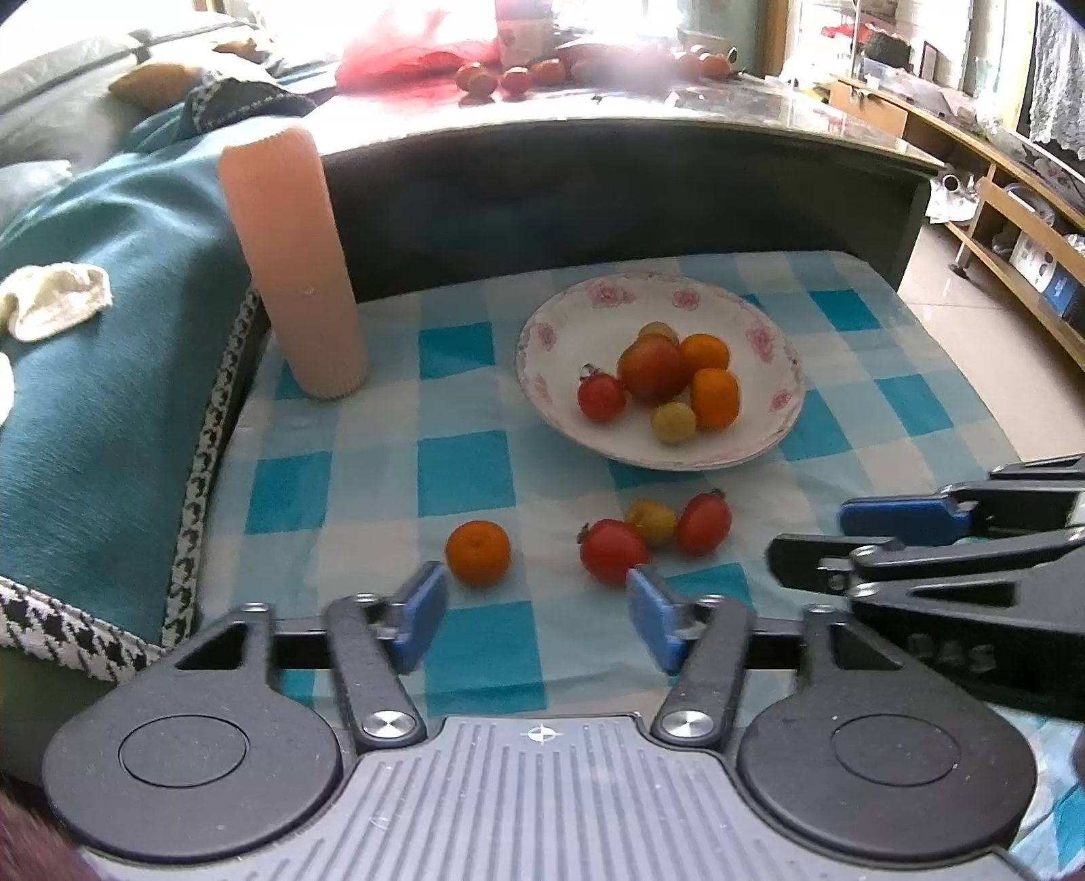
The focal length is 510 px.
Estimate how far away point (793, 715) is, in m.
0.06
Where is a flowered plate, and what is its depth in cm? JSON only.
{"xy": [585, 325], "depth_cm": 35.4}
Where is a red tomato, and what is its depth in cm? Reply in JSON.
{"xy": [706, 518], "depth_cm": 24.8}
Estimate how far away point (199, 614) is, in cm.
23.2
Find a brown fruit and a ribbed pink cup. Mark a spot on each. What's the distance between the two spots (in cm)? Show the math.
Brown fruit: at (653, 371), depth ≈ 29.2 cm
Ribbed pink cup: at (272, 179), depth ≈ 21.0 cm
Difference in the image plane ≈ 22.8 cm
Depth difference = 29.2 − 21.0 = 8.2 cm
Distance = √(difference in the image plane² + depth difference²) = √(22.8² + 8.2²) = 24.2 cm
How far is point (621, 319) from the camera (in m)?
0.36
